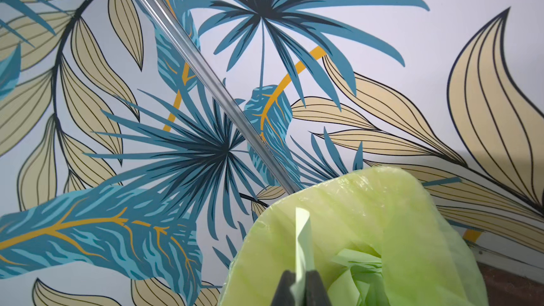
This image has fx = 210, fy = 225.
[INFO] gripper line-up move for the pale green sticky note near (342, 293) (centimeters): right 5.8 / down 19.2
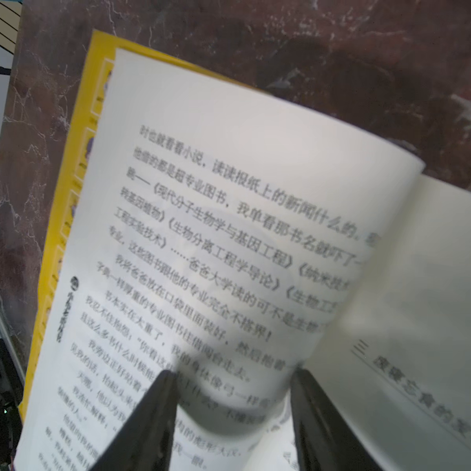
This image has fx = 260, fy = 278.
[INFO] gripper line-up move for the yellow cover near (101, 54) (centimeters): left 5.6 / up 10.0
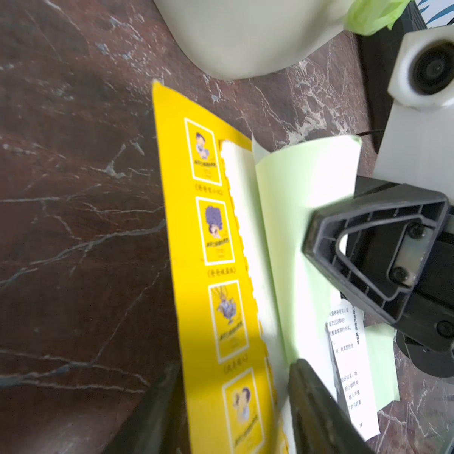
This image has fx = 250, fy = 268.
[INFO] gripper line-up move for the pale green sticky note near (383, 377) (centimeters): right 16.0 / down 17.1
